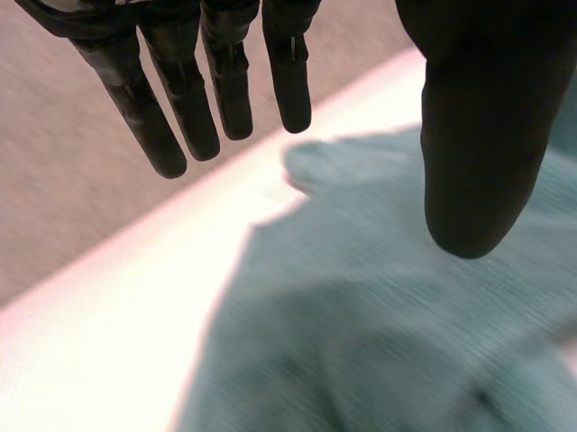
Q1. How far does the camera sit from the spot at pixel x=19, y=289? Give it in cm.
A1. 66 centimetres

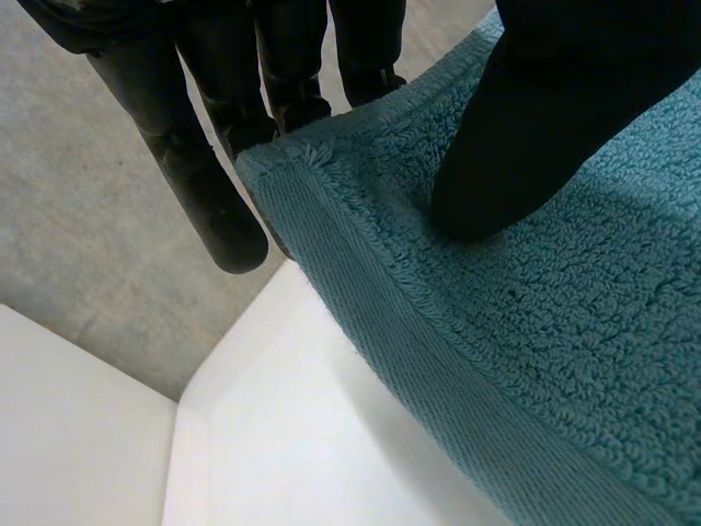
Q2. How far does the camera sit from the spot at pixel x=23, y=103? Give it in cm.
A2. 45 centimetres

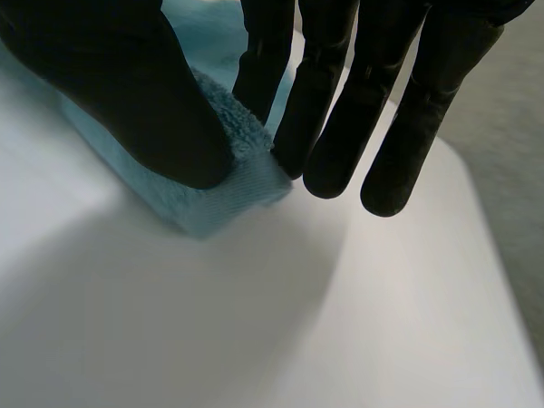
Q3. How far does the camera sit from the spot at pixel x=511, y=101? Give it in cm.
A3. 54 centimetres

